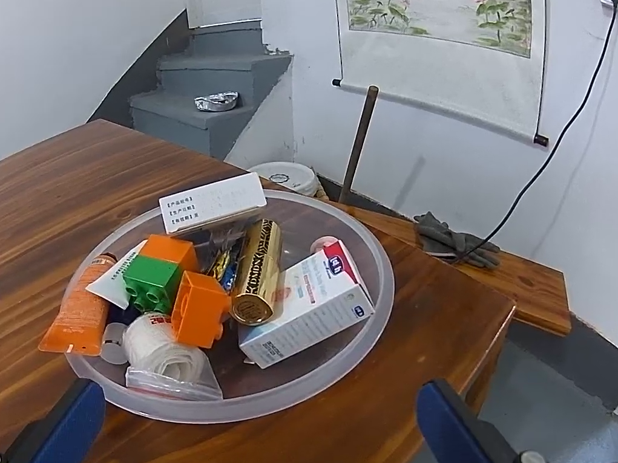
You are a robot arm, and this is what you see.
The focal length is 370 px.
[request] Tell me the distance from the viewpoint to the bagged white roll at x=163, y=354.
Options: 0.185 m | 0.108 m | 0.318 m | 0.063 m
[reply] 0.185 m
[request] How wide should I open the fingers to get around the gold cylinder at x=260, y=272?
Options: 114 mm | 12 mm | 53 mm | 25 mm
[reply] 25 mm
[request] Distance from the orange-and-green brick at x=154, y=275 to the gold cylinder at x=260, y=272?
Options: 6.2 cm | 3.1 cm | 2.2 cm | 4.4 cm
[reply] 6.2 cm
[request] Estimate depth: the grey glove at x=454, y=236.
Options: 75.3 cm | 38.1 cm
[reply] 75.3 cm
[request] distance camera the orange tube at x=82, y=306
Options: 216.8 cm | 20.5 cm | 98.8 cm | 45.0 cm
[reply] 20.5 cm
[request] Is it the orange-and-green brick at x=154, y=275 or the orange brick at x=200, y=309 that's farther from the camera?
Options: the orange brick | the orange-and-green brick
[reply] the orange-and-green brick
